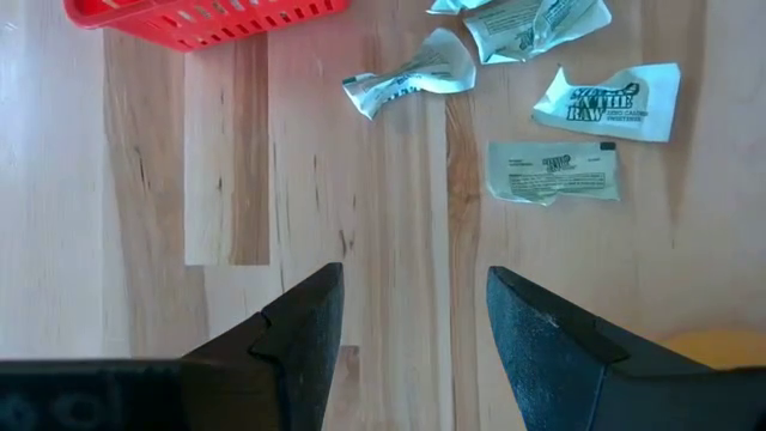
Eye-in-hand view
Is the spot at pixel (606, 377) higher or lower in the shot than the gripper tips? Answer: lower
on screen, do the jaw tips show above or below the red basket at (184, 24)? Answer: below
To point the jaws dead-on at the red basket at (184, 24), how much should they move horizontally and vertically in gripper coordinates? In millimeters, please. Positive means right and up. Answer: (-94, +77)
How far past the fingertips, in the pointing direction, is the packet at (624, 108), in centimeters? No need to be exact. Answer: 9
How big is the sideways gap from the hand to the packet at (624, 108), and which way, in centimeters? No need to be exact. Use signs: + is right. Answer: +10
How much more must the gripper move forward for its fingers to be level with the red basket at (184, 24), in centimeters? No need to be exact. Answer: 8
